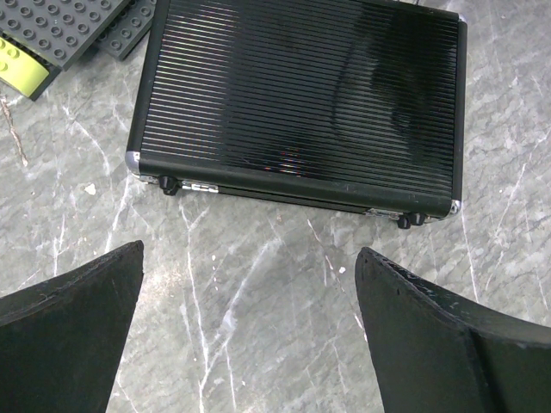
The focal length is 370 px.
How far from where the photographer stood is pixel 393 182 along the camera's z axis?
0.328 metres

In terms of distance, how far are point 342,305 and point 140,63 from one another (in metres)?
0.322

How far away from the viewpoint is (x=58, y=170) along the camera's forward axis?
0.352 meters

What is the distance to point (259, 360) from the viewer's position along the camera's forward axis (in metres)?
0.348

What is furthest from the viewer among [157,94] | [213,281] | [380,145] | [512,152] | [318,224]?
[512,152]

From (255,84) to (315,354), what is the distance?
25.7cm

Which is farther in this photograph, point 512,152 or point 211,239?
point 512,152

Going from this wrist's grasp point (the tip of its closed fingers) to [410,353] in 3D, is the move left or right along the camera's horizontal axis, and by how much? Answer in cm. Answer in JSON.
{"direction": "right", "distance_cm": 4.5}

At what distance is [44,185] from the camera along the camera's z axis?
348 millimetres

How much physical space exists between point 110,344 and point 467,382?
10.1cm

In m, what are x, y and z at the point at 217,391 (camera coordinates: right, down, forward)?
(-0.054, 0.171, 0.338)

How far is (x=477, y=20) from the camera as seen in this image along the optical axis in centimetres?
45.1

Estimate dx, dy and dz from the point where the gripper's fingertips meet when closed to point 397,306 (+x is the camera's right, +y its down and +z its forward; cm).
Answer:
(4.5, 0.9, -4.5)

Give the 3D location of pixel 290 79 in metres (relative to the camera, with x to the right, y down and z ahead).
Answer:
(0.013, -0.113, 0.331)

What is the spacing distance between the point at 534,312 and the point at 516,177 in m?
0.146

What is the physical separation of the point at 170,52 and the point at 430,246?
316 mm

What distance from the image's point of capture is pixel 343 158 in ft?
1.068

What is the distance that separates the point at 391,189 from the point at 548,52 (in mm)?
315

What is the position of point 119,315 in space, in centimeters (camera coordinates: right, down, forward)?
(-5.3, 3.7, 12.3)

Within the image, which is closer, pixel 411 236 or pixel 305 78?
pixel 305 78

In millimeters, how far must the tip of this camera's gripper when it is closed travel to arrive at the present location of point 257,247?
219

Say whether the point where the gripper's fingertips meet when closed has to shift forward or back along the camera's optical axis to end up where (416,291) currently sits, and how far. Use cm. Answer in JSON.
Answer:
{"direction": "back", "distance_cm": 5.1}

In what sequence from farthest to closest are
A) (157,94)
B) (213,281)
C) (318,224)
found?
(318,224) > (213,281) > (157,94)

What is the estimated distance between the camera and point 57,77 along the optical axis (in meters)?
0.368

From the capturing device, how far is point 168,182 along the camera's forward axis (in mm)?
315

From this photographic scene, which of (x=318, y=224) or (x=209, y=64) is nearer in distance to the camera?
(x=209, y=64)

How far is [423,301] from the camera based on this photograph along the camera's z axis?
0.090 meters
